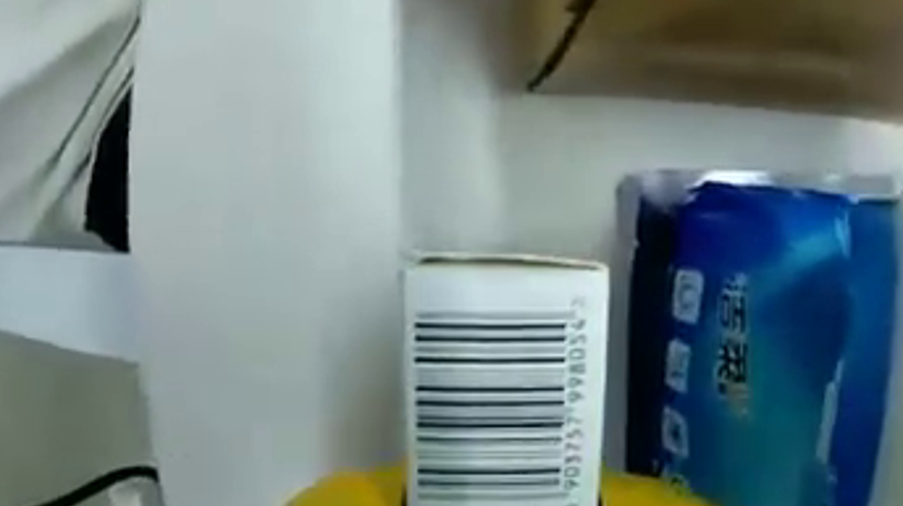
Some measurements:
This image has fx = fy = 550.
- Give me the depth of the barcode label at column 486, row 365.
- It's 7.4 cm away.
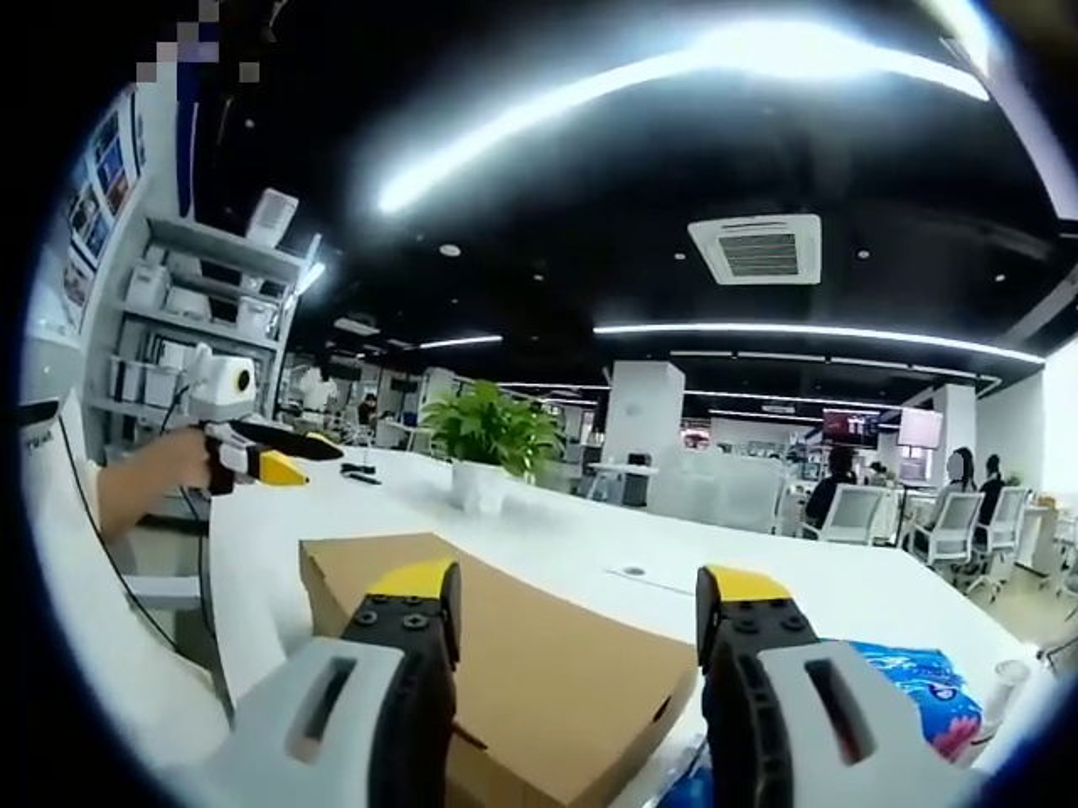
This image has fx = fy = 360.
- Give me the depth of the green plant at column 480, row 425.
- It's 80.5 cm away.
